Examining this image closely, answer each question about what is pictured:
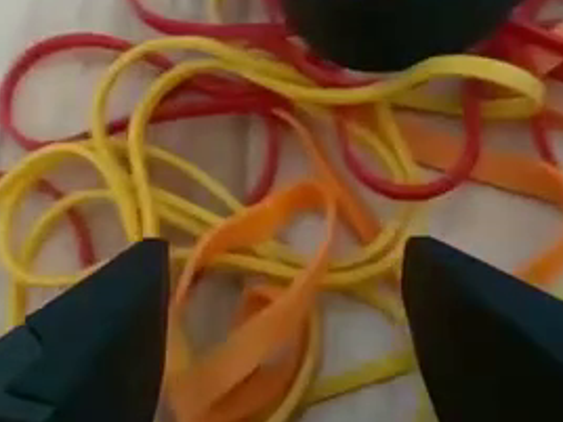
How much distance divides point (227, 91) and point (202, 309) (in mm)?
45

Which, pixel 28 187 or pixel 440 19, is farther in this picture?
pixel 28 187

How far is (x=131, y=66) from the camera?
0.149 meters

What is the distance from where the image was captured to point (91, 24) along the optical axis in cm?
15.7

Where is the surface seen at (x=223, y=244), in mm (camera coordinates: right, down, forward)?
(-11, 6, 123)

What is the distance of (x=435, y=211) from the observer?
0.412 ft

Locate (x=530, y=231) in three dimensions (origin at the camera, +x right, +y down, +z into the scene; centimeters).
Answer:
(4.3, 0.3, 12.2)

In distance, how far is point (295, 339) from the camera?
11.8cm

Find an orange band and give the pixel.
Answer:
[259, 305]

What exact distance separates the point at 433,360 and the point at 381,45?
0.054m

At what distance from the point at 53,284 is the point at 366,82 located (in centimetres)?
7.1

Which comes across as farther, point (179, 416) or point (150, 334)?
point (179, 416)

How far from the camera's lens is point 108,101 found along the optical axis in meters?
0.147

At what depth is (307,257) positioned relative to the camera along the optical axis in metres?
0.124

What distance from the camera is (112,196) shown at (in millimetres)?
131

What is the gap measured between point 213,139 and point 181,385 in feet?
0.164

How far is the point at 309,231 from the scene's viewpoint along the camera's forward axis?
127 mm

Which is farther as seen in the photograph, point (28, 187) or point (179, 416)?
point (28, 187)
